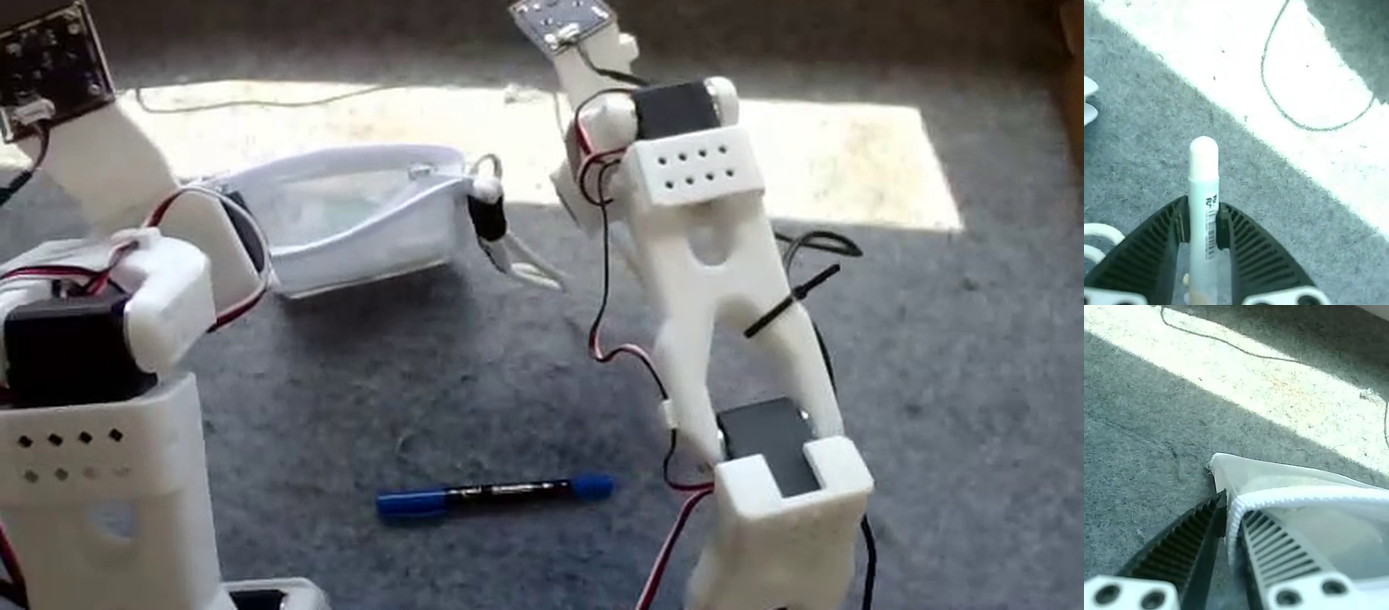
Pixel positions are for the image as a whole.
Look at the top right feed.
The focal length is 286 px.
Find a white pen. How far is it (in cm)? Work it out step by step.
Position in the image: (1203, 185)
Edges: (1189, 220), (1215, 220)
Span in pixels = 1215 - 1189 = 26 px
Actual span ≈ 1.1 cm
Depth = focal length × actual span / span in pixels = 286 × 1.1 / 26 = 12.1 cm
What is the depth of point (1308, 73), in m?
0.21
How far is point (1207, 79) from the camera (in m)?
0.20
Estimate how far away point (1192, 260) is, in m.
0.13
